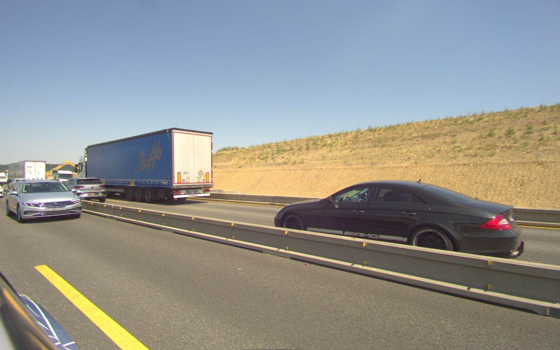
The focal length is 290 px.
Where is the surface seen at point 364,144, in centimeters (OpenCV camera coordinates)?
(1599, -510, 5221)

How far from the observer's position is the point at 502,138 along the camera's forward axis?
38591 mm

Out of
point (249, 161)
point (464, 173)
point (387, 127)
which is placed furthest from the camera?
point (249, 161)

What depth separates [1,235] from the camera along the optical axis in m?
7.82

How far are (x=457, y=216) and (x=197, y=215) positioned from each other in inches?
371

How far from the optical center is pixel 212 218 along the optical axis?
10.7 metres

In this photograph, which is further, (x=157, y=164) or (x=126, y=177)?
(x=126, y=177)

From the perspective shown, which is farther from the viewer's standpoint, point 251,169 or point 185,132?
point 251,169

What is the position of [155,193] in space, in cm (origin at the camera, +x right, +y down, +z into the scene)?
(-670, 105, 1628)

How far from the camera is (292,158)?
2360 inches

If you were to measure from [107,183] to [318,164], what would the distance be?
109ft

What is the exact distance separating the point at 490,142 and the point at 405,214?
4316 centimetres

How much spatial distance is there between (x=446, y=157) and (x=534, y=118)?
15.6 meters

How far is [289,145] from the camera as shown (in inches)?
2639

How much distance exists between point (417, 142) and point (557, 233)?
46337mm

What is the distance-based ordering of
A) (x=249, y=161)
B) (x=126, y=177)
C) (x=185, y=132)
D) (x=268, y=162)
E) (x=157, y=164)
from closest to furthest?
1. (x=185, y=132)
2. (x=157, y=164)
3. (x=126, y=177)
4. (x=268, y=162)
5. (x=249, y=161)

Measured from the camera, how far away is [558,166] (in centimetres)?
2753

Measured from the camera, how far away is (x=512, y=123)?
4048 centimetres

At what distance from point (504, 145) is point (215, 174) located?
38.6 meters

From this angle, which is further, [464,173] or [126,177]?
[464,173]

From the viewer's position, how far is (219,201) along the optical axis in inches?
700

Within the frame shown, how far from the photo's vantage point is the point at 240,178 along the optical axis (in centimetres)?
5531

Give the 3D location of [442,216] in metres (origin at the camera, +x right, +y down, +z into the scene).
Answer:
(2.67, 0.67, 4.67)
